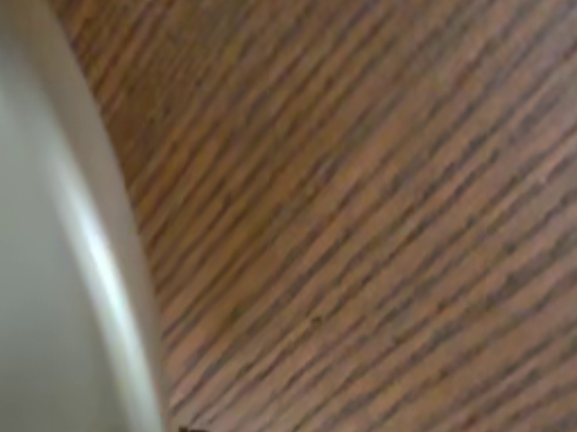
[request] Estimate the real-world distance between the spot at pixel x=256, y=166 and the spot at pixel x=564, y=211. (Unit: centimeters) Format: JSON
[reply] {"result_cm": 3.6}
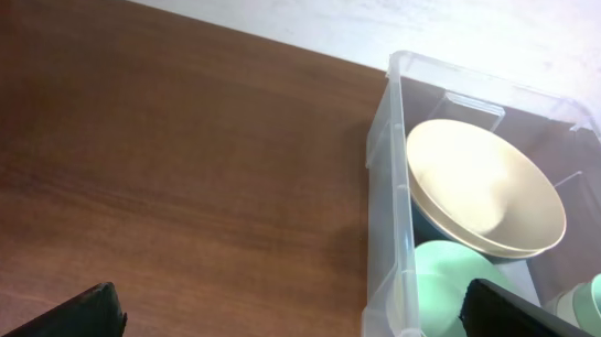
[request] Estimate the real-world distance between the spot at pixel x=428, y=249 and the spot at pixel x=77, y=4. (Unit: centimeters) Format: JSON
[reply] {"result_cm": 66.7}
